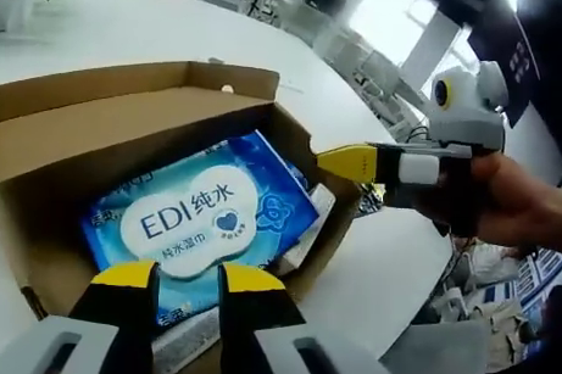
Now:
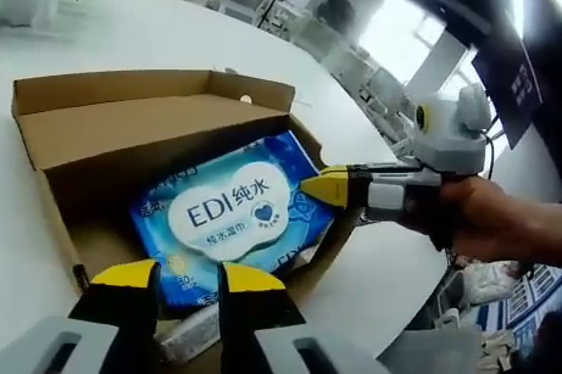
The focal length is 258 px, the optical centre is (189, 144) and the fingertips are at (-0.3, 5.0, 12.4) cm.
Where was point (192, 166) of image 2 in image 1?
[147, 171]
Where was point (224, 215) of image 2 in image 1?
[181, 225]
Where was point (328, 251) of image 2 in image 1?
[323, 247]
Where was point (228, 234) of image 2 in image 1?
[186, 246]
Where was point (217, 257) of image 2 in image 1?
[173, 272]
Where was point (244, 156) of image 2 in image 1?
[206, 159]
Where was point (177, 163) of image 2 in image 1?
[137, 167]
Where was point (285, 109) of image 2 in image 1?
[270, 97]
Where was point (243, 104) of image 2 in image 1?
[224, 94]
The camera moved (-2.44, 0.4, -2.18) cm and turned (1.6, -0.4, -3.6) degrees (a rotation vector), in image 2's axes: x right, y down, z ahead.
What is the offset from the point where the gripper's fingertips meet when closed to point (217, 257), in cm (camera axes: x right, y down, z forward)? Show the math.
In image 1: (173, 272)
Lens distortion: too large to triangulate
Estimated depth ~ 18.3 cm
Right of the camera ~ 2.1 cm
Down from the camera ~ 8.7 cm
From the fingertips = (right, down, depth) - fingertips = (2.1, 8.7, 18.3) - (-0.3, 5.0, 12.4) = (2.4, 3.7, 5.9) cm
Between the fingers? no
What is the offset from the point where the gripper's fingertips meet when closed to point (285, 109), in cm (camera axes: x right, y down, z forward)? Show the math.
In image 1: (270, 97)
Lens distortion: too large to triangulate
Estimated depth ~ 32.0 cm
Right of the camera ~ 12.7 cm
Down from the camera ~ -4.6 cm
From the fingertips = (right, down, depth) - fingertips = (12.7, -4.6, 32.0) - (-0.3, 5.0, 12.4) = (13.0, -9.6, 19.6) cm
Between the fingers? no
